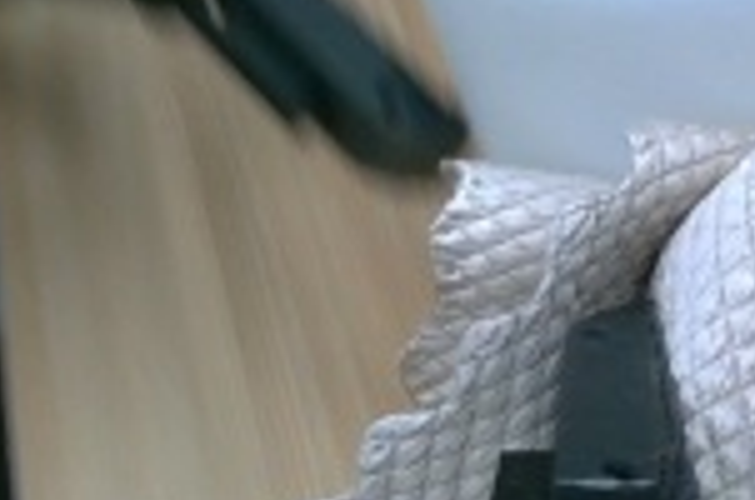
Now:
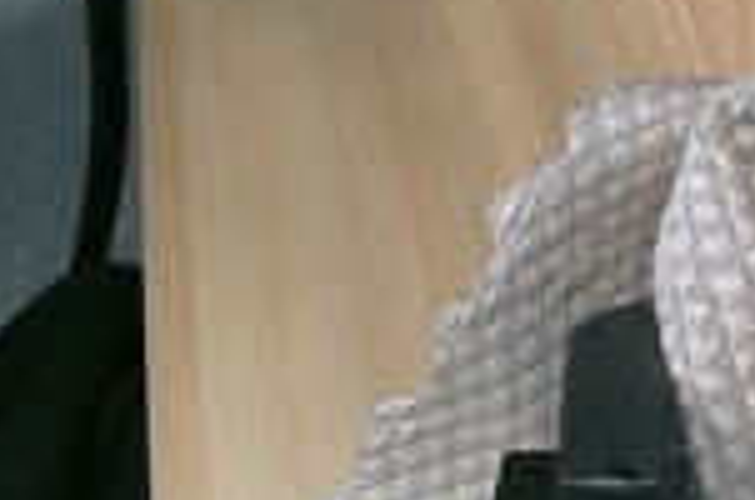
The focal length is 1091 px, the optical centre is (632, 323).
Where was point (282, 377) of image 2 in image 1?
[117, 362]
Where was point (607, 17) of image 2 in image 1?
hidden
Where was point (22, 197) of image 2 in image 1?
out of view
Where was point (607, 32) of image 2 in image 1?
hidden
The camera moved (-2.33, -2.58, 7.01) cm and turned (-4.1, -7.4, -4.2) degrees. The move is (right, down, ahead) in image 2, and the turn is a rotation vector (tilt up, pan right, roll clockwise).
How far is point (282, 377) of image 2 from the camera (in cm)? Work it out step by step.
Same point in image 1: (117, 362)
Lens distortion: small
With the camera's turn undone = (117, 362) rotated by (4.1, 7.4, 4.2) degrees = (281, 253)
Shift in y = 253 - 377 = -124 px
Pixels from centre = 253 - 323 = -70 px
Depth = (focal length * move down - pixels from centre * move ahead) / shift = (1091 * (-2.58) - (-70) * 7.01) / (-124) = (-2814.78 - (-490.7)) / (-124) = -2324.08 / (-124) = 18.7 cm
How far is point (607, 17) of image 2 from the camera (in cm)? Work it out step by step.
Same point in image 1: hidden, so can't triangulate
Estimated depth ~ 21.5 cm
